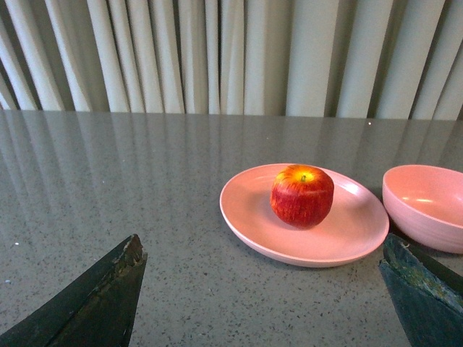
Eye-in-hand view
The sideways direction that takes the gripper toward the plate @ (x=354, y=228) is right.
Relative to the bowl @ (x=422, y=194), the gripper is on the left.
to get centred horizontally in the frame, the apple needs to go left.
